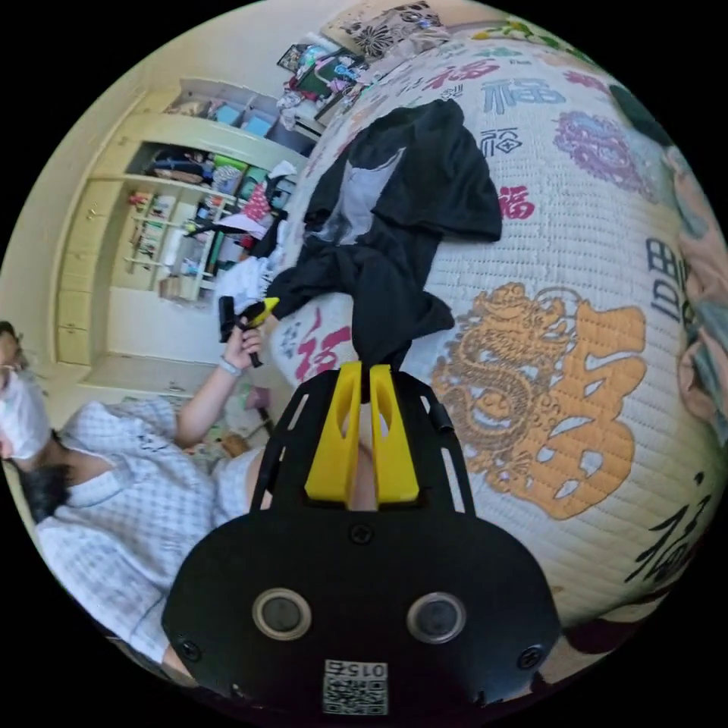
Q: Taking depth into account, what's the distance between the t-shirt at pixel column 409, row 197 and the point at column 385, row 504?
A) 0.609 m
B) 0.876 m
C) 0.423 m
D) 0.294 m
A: D) 0.294 m
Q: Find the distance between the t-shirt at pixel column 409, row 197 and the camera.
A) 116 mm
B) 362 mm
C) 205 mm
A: C) 205 mm
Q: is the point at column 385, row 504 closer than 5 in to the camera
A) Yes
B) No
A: A) Yes
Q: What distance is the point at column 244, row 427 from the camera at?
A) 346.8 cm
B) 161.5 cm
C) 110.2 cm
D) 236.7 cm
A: B) 161.5 cm
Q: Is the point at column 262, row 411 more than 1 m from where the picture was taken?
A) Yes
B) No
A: A) Yes
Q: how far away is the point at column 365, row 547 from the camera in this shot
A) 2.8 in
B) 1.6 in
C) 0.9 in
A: B) 1.6 in
